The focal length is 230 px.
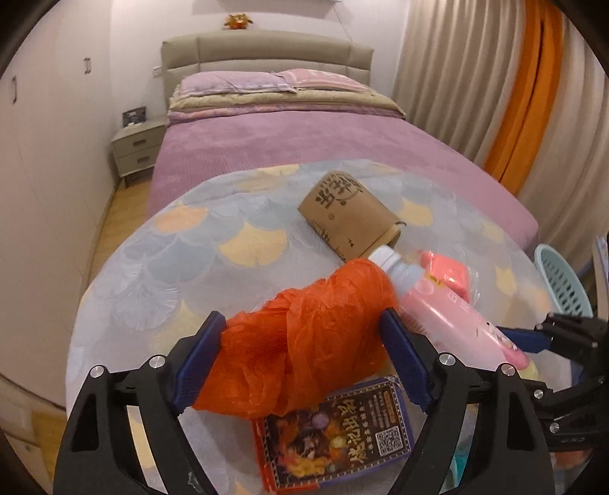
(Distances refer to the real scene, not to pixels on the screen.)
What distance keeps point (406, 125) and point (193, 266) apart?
69.87 inches

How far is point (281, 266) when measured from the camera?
19.2 centimetres

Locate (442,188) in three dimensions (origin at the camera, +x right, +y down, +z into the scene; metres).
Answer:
(0.224, -0.104, 0.326)

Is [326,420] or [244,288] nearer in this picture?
[326,420]

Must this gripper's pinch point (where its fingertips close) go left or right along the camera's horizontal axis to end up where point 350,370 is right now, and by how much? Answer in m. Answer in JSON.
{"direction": "right", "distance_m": 0.022}

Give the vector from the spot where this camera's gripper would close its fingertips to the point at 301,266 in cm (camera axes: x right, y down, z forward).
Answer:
(-0.3, -2.3, 6.4)

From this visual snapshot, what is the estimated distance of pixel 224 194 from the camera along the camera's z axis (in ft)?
0.819

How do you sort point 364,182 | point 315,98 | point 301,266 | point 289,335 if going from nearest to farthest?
point 289,335, point 301,266, point 364,182, point 315,98

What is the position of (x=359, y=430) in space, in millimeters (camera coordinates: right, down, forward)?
(31, 100, 101)

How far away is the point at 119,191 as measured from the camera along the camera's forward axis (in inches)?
55.68

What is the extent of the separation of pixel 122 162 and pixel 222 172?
144.8cm

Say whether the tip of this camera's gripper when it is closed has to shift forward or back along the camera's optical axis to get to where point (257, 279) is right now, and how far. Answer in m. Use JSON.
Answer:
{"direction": "forward", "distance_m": 0.050}

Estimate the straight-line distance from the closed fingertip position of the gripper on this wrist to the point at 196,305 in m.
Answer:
0.085

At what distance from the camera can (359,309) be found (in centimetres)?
10.3

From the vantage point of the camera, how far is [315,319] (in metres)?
0.098

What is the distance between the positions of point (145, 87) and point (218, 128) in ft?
4.261

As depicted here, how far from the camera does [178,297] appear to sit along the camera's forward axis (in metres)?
0.159

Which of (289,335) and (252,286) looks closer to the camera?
(289,335)

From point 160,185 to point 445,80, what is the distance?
2403 millimetres

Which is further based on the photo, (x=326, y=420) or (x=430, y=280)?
(x=430, y=280)

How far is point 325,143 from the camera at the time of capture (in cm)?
89.0

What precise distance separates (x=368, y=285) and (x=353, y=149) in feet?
2.920

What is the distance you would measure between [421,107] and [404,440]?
8.673ft

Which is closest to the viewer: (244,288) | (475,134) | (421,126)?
(244,288)

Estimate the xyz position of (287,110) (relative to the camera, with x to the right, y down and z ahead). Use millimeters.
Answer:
(-104, -861, 1231)

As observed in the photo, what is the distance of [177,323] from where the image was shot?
0.146m

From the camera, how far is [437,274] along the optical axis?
0.180 meters
